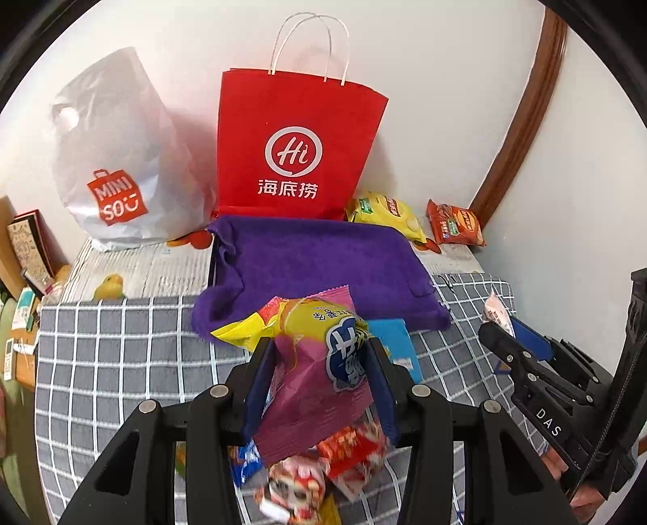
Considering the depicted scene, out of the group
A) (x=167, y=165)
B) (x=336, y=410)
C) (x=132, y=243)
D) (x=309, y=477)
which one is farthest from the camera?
(x=132, y=243)

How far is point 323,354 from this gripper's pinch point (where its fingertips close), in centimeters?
3.4

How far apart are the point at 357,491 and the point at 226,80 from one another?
0.498m

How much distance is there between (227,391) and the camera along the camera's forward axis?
72 mm

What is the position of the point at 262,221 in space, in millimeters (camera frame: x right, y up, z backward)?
(-94, 97, -399)

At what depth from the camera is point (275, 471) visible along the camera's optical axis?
17.4 cm

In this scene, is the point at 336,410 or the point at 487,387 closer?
the point at 336,410

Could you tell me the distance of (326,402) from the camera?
99mm

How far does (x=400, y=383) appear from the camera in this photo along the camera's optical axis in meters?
0.077

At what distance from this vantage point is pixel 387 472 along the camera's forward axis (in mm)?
211

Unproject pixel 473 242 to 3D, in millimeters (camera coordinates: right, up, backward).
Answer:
(422, 102, -578)

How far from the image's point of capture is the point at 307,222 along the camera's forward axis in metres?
0.420

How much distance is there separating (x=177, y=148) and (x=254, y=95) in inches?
5.40

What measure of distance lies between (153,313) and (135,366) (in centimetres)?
7.5

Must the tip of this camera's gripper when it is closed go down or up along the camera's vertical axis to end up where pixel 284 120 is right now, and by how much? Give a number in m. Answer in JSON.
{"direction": "up", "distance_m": 0.251}

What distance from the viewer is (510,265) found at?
21.54 inches

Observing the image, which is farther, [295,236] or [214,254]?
[295,236]

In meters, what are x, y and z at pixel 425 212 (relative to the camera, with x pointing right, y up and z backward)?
(0.294, 0.188, -0.623)

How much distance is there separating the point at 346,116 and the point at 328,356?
0.323 metres

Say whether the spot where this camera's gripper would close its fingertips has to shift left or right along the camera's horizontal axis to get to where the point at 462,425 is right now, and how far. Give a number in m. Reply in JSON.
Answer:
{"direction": "right", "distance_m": 0.046}

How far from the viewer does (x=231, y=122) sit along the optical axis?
0.269m

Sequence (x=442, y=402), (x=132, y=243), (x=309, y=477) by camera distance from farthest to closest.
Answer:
(x=132, y=243) > (x=309, y=477) > (x=442, y=402)

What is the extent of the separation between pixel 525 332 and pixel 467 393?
0.204 metres

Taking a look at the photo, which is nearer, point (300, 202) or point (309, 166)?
point (309, 166)

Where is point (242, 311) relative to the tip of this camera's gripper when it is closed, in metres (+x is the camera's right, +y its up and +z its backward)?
(-0.099, -0.006, -0.180)

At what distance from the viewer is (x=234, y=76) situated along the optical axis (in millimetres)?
217

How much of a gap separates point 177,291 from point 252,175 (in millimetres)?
203
